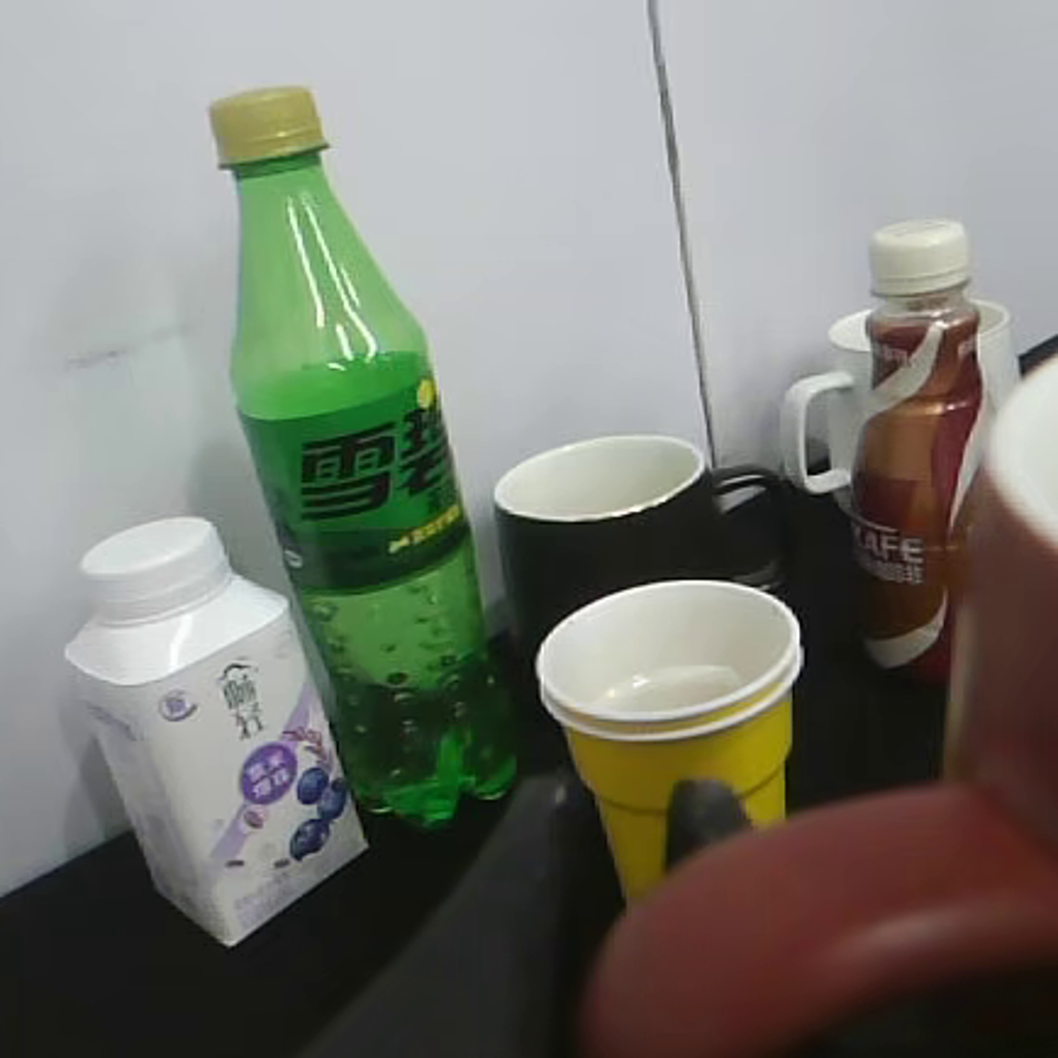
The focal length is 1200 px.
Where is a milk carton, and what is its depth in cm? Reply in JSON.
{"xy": [208, 722], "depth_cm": 35.1}
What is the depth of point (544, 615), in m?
0.43
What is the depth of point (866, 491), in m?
0.42
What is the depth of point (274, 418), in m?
0.35
